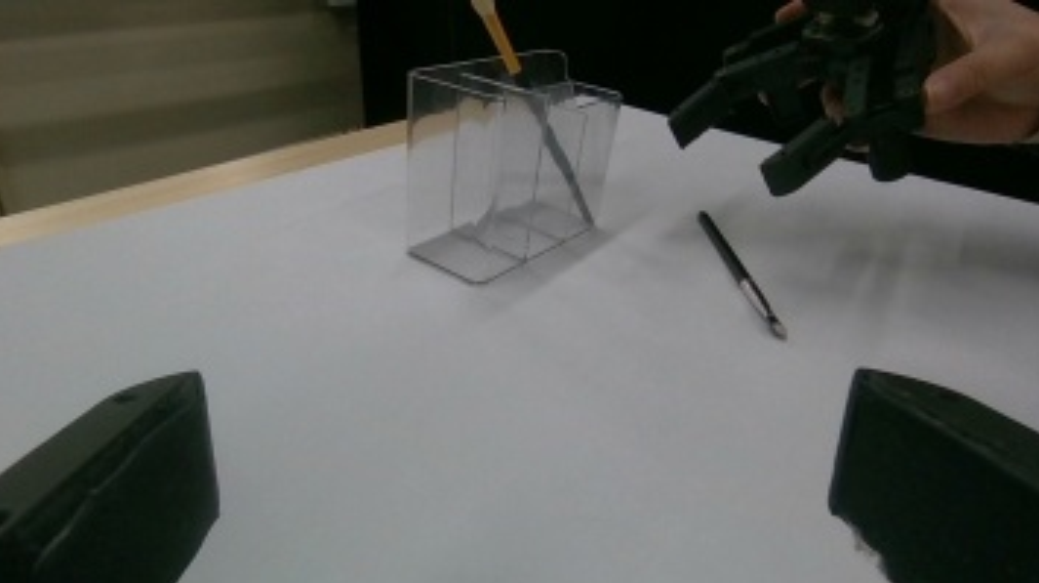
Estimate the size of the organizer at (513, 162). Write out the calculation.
Physical size ≈ 11.6 cm
Edge pixels: (515, 71), (515, 268)
Size in pixels = 268 - 71 = 197 px
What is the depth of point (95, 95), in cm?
135.2
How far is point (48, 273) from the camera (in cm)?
32.7
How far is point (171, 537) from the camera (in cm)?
7.4
